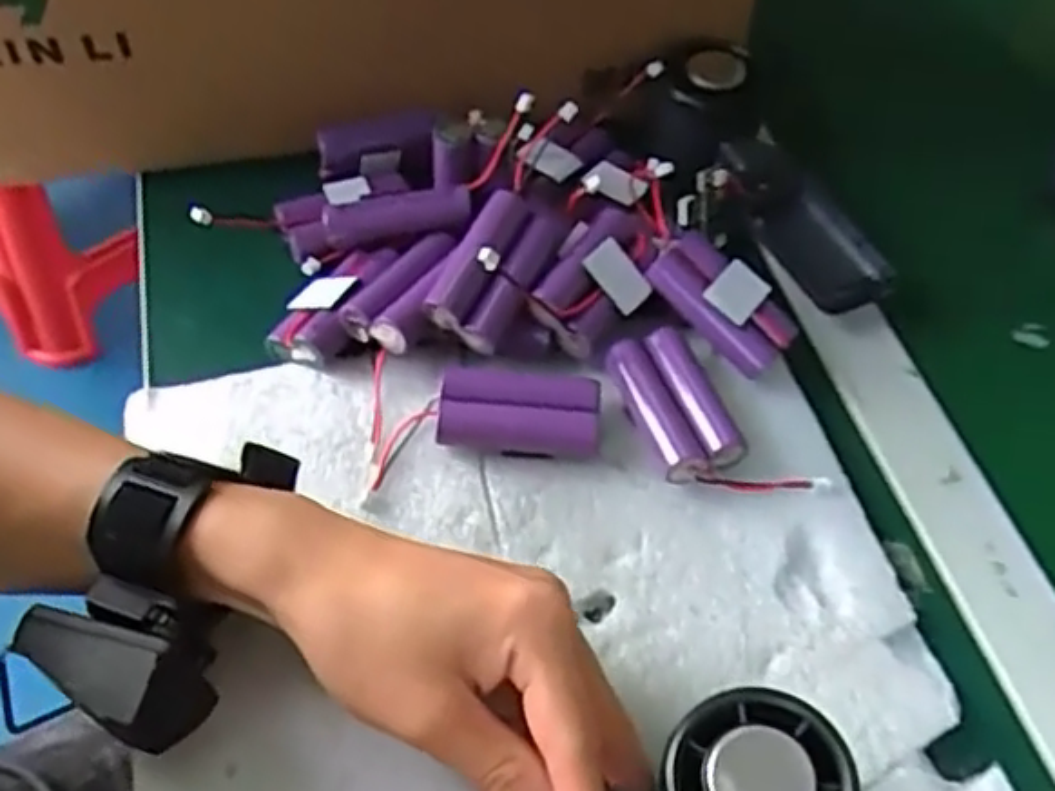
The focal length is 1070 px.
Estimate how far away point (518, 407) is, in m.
0.426
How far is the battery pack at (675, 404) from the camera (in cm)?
44.4
